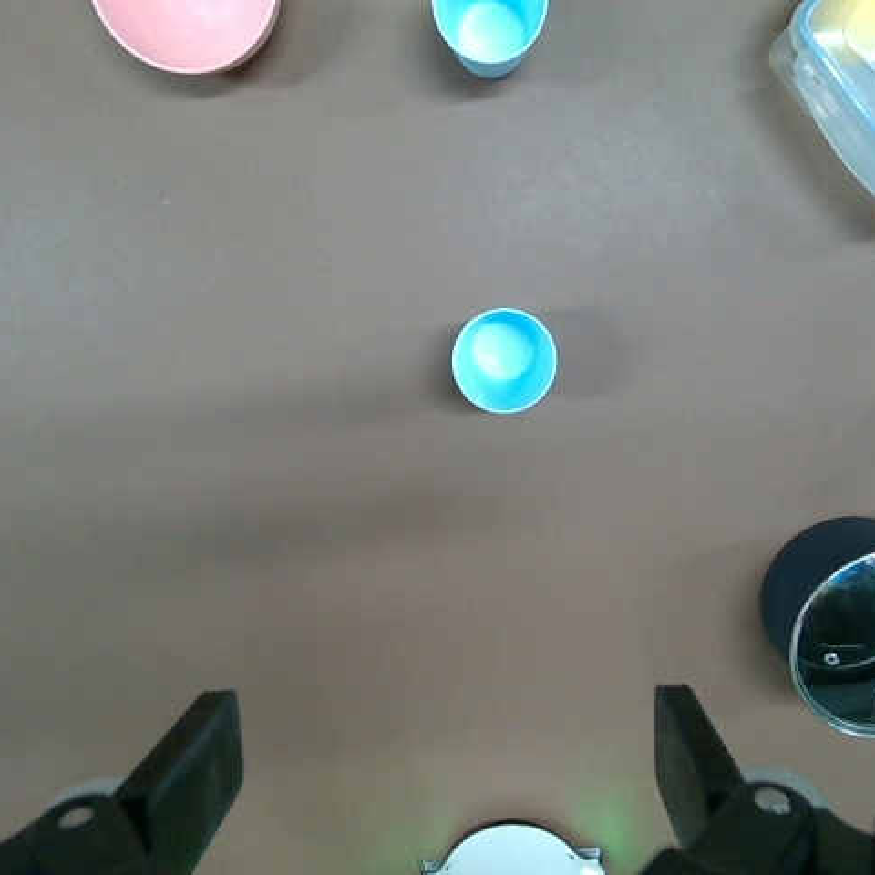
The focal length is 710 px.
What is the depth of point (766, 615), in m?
0.635
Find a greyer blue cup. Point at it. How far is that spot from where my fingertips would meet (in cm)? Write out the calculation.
Where the fingertips would meet: at (450, 697), depth ~ 16.4 cm
Greyer blue cup: at (489, 35), depth ~ 52.1 cm
Forward = object depth - fingertip depth = 52.1 - 16.4 = 35.7 cm
Right of the fingertips ~ 0.5 cm
Down from the fingertips ~ -36.1 cm
Total distance = sqrt(forward**2 + right**2 + down**2) = sqrt(35.7**2 + 0.5**2 + (-36.1)**2) = 50.8 cm
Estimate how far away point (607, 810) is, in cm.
70.5
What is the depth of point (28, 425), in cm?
61.0
